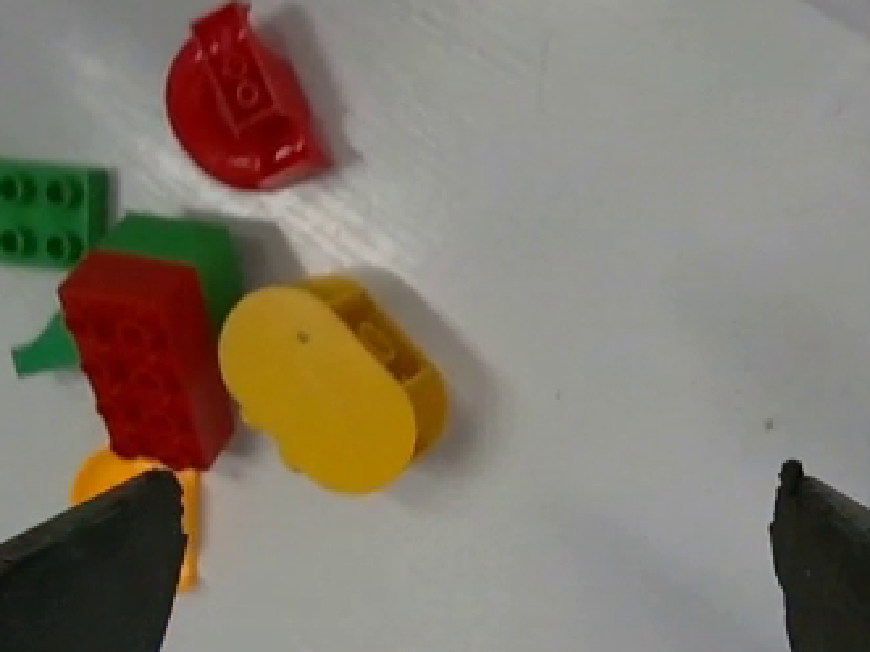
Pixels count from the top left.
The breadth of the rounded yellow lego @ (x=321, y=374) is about 2.4 inches.
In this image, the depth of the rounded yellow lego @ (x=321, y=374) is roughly 10.8 inches.
